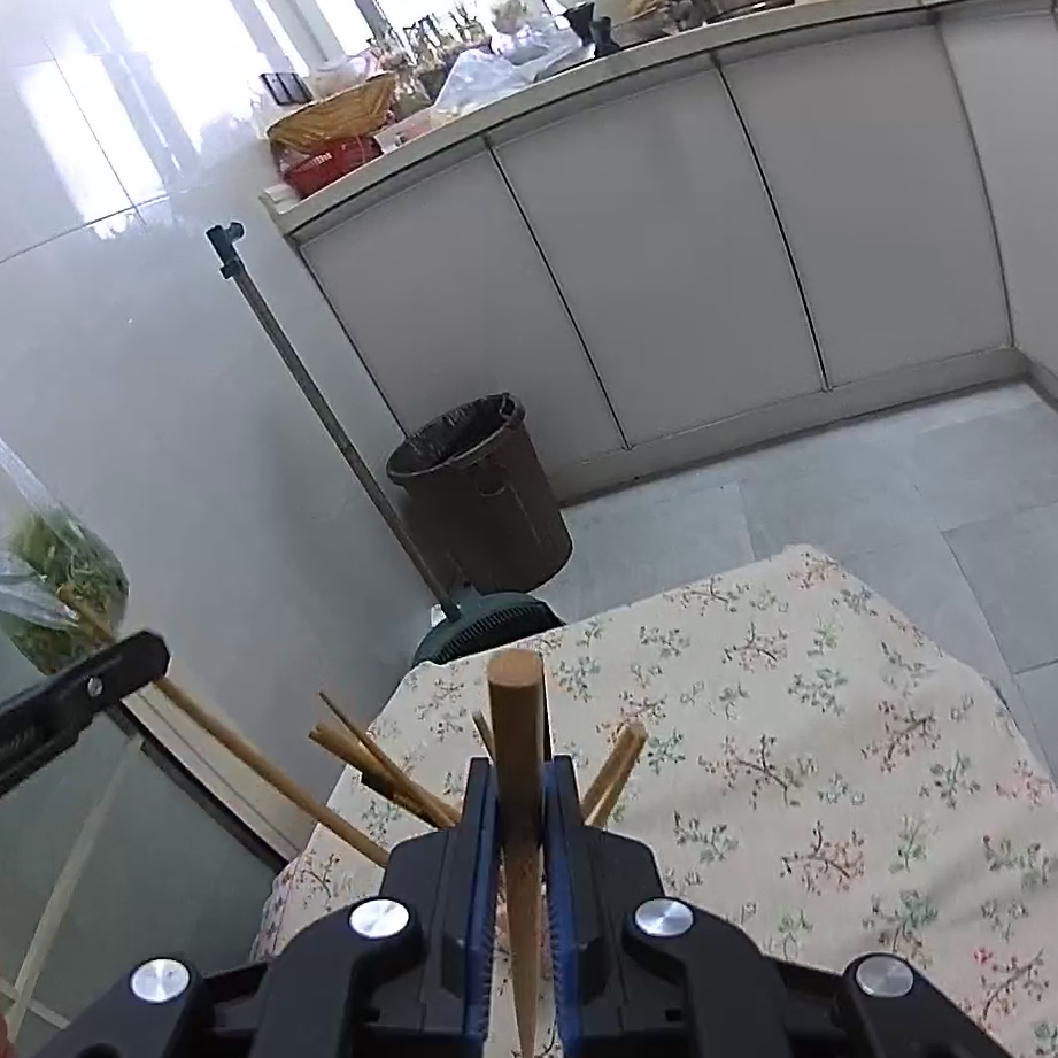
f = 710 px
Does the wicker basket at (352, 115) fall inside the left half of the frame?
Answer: Yes.
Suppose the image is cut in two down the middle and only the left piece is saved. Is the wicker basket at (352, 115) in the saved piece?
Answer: Yes.
